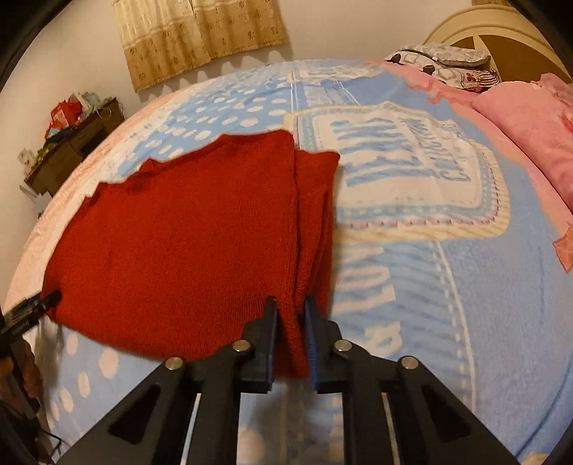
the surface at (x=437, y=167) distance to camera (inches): 7.8
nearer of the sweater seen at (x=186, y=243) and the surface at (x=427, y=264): surface at (x=427, y=264)
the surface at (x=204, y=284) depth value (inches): 5.8
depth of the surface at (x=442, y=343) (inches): 4.2
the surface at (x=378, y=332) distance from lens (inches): 4.8
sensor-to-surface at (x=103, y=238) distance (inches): 7.9
